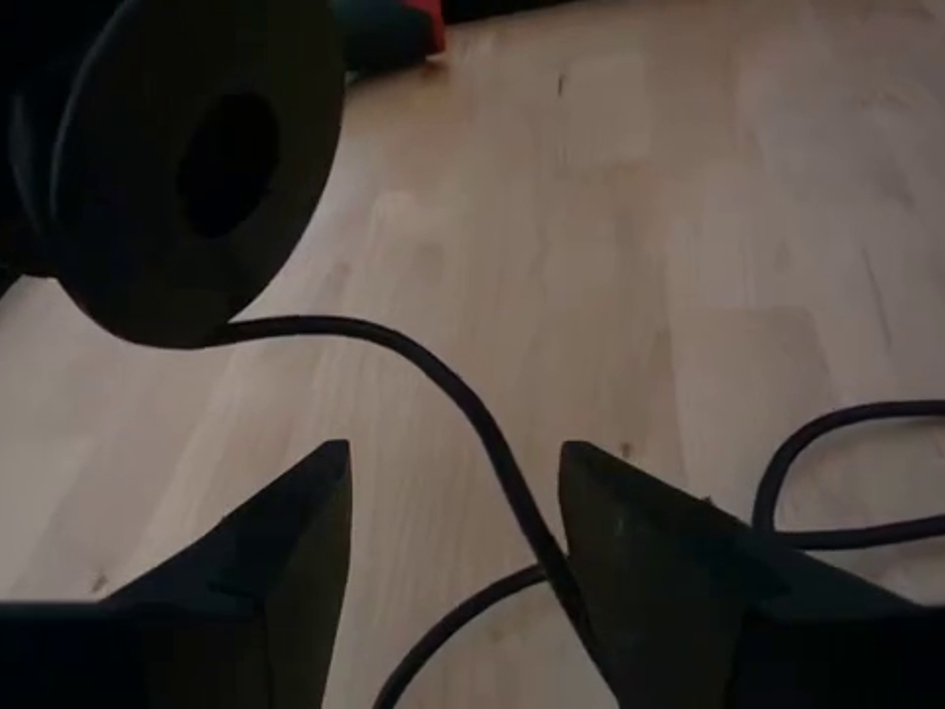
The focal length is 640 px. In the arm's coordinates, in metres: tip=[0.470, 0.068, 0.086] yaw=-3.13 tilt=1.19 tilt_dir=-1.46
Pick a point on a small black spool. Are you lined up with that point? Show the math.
Small black spool: at (121, 127)
Spot straight below the gripper: (514, 659)
Error right in the picture ≈ -0.035 m
Error up in the picture ≈ 0.020 m
Picture right, in the arm's axes = (cos(yaw), sin(yaw)) = (cos(-3.13), sin(-3.13)) = (-1.000, -0.012)
Picture up, in the arm's axes = (-sin(yaw), cos(yaw)) = (0.012, -1.000)
Move = error right · picture right + error up · picture up = -0.035 · (-1.000, -0.012) + 0.020 · (0.012, -1.000) = (0.035, -0.020) m
New position = tip + move = (0.470, 0.068) + (0.035, -0.020) = (0.505, 0.048) m
Length of the move = √(0.035² + (-0.020)²) = 0.040 m
Lined up (within 0.02 m)? 0.040 ≥ 0.02, so no
